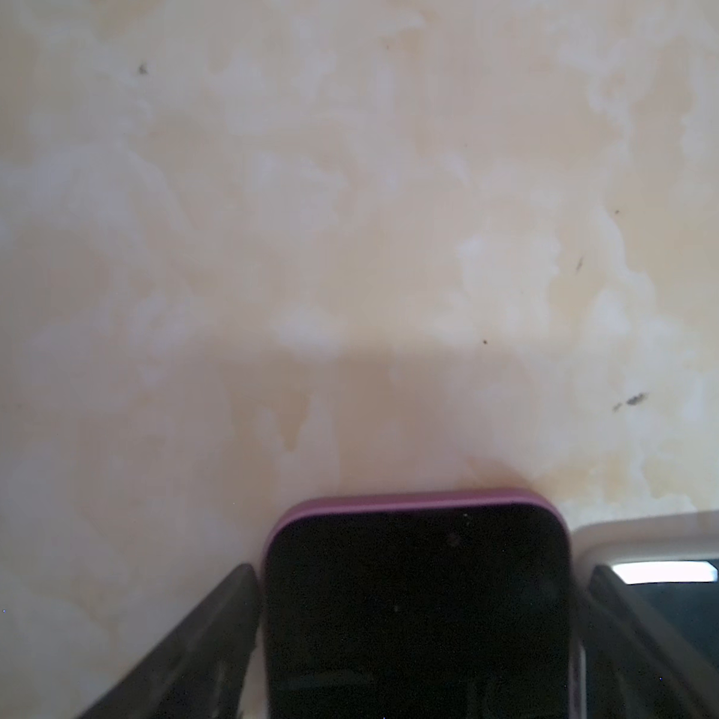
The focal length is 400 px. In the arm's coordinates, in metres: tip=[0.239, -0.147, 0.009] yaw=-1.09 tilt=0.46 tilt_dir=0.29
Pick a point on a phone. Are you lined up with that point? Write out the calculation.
Phone: pixel (416, 592)
Where the gripper would land: (415, 588)
Error right in the picture ≈ 0.000 m
Error up in the picture ≈ -0.001 m
Picture right, in the arm's axes = (cos(yaw), sin(yaw)) = (cos(-1.09), sin(-1.09)) = (0.462, -0.887)
Picture up, in the arm's axes = (-sin(yaw), cos(yaw)) = (0.887, 0.462)
Move = error right × picture right + error up × picture up = 0.000 × (0.462, -0.887) + (-0.001) × (0.887, 0.462) = (-0.001, 0.000) m
Goal = tip + move = (0.239, -0.147) + (-0.001, 0.000) = (0.238, -0.147) m
Distance to move = √((-0.001)² + 0.000²) = 0.001 m
Lined up (within 0.02 m)? 0.001 < 0.02, so yes
